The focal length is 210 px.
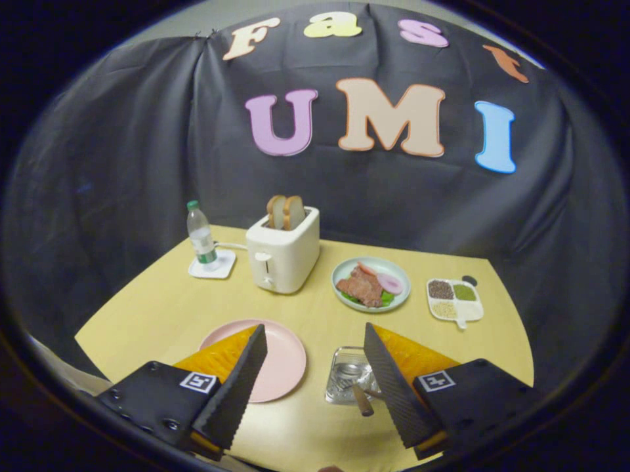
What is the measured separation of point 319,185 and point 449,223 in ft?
1.62

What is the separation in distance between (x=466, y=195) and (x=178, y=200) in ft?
3.87

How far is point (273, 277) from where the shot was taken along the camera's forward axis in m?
0.47

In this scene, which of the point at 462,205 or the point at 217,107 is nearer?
the point at 462,205

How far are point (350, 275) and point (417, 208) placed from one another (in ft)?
1.21

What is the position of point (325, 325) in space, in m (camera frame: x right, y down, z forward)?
(0.022, 0.214, 0.412)

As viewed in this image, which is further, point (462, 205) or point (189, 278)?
point (462, 205)

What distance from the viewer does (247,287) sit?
51.9cm

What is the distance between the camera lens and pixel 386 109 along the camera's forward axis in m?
0.55

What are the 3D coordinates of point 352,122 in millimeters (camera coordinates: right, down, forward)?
(120, -429, 607)

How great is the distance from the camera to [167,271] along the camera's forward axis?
1.831 feet

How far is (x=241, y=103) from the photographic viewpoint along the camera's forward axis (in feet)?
2.16

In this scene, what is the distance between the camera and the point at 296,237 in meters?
0.45

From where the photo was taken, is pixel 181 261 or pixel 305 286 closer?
pixel 305 286

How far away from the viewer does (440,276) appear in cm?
53.4

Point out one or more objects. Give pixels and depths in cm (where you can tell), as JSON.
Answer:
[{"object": "pink plate", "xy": [280, 360], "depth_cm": 32.2}, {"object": "yellow worktop", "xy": [159, 308], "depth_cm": 41.7}, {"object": "wire cutlery holder", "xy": [346, 373]}, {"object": "white toaster", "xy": [283, 255], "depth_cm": 44.2}, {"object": "black cloth wall", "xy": [126, 164]}, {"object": "water bottle", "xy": [201, 236]}]

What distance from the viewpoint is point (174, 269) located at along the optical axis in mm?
574

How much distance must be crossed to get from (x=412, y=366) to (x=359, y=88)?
0.79m
